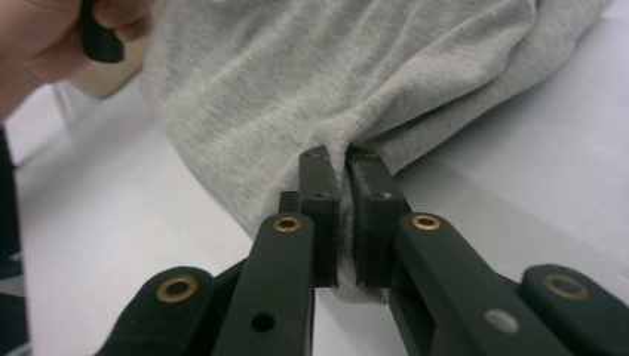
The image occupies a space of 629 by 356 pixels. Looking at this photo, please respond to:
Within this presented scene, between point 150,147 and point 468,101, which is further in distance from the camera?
point 150,147

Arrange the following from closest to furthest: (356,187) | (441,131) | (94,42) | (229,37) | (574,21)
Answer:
(356,187) < (441,131) < (574,21) < (229,37) < (94,42)

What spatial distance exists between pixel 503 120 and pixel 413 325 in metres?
0.110

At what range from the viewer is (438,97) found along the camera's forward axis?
101 millimetres

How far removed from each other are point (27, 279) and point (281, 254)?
249 millimetres

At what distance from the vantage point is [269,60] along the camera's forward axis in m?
0.170

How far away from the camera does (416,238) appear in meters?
0.068

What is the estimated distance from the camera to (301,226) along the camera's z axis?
0.236 ft

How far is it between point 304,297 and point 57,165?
33.1 cm

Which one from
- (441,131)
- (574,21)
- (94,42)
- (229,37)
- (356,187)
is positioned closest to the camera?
(356,187)

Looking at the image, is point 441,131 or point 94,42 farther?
point 94,42

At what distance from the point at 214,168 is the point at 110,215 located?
4.47 inches

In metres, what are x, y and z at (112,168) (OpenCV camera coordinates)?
(-0.157, -0.007, 0.249)

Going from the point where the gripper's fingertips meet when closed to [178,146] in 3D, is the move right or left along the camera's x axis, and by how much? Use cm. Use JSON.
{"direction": "left", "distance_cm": 8.1}

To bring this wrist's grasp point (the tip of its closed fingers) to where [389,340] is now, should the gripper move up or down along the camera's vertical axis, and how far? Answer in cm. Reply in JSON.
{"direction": "down", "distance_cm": 5.0}

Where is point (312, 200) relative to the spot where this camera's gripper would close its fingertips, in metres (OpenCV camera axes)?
(-0.009, -0.001, -0.034)

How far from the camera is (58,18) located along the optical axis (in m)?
0.190

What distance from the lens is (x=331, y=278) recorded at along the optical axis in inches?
3.18

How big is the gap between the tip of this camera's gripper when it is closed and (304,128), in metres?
0.045

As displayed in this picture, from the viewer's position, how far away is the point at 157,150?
0.235m

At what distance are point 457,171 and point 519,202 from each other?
0.026 m

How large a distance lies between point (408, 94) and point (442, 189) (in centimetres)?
5.4

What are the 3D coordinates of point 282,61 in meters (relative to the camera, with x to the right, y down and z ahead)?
(-0.016, -0.061, 0.168)

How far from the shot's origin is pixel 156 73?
7.62 inches

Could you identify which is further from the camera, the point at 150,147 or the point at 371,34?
the point at 150,147

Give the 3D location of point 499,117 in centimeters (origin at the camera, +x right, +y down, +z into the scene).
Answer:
(8.2, -2.6, 14.2)

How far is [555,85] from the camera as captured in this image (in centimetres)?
13.9
